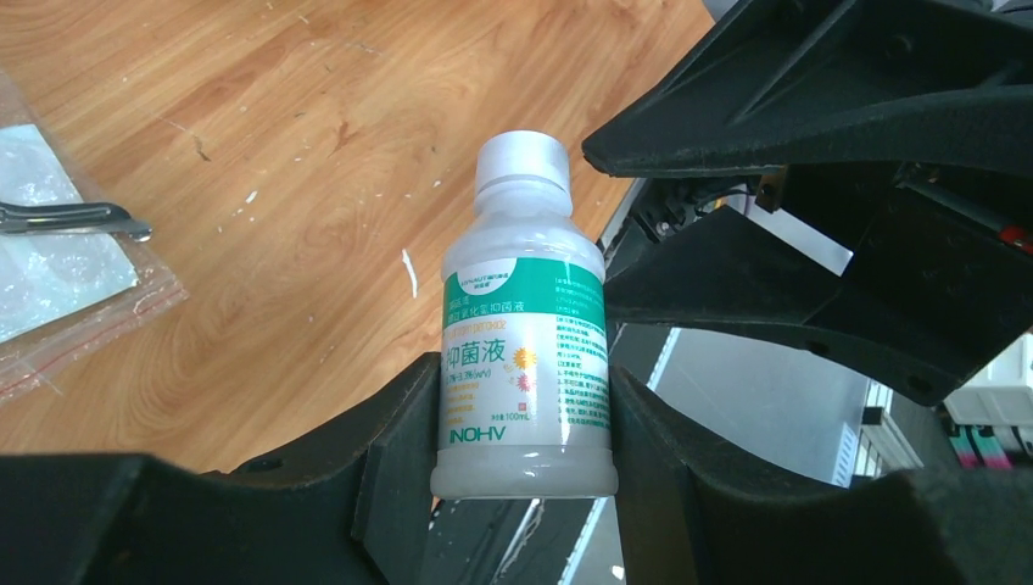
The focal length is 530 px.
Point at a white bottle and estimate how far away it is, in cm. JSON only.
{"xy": [525, 393], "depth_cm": 11.5}
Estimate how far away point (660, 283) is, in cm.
18.9
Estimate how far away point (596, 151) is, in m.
0.136
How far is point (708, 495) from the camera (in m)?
0.061
